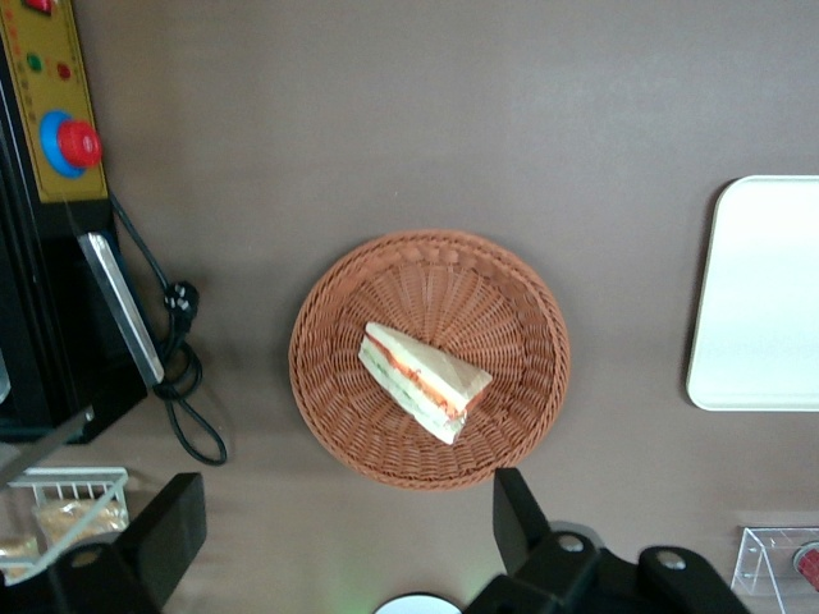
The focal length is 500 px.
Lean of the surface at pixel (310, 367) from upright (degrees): 30
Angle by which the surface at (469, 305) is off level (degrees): 6
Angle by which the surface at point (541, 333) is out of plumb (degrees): 27
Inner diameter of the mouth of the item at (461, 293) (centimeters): 27
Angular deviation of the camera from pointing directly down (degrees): 15
